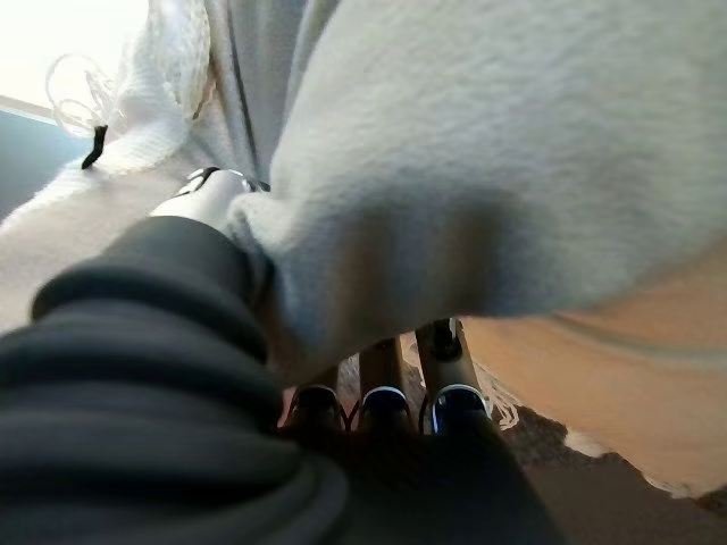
Give me the depth of pixel x=501, y=150.
A) 3.0 centimetres B) 18.7 centimetres C) 10.2 centimetres D) 5.5 centimetres
Answer: D
